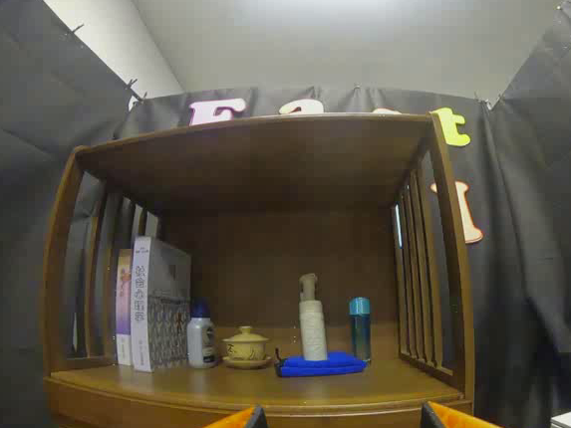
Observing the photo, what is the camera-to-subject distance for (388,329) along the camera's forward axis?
1.961 ft

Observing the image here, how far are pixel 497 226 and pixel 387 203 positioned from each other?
2.385 feet

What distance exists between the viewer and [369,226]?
2.252 ft

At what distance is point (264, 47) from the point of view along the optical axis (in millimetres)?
2193

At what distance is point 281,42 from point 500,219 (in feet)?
6.703

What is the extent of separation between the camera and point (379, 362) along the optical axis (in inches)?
20.04

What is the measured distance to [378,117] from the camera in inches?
15.79

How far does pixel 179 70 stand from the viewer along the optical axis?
2.441 meters

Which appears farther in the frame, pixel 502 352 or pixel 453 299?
pixel 502 352

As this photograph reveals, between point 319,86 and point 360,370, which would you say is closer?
point 360,370

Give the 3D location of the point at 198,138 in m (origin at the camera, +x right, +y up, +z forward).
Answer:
(-0.126, 0.127, 0.452)

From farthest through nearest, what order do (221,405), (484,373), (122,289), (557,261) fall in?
1. (484,373)
2. (557,261)
3. (122,289)
4. (221,405)

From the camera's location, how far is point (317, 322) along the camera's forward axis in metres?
0.552

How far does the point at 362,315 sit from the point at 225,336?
300 mm

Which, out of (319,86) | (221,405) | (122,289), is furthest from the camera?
(319,86)

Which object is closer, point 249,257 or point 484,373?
point 249,257

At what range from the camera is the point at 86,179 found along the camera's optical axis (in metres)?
1.064

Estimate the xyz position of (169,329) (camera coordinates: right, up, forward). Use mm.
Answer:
(-214, -225, 524)

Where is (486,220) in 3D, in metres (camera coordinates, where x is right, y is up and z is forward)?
(0.773, 0.000, 1.101)

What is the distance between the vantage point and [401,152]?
0.473 m

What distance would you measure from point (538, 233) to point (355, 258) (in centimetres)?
74.7

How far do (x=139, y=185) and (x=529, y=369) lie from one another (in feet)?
4.307

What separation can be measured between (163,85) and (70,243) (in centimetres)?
190.7
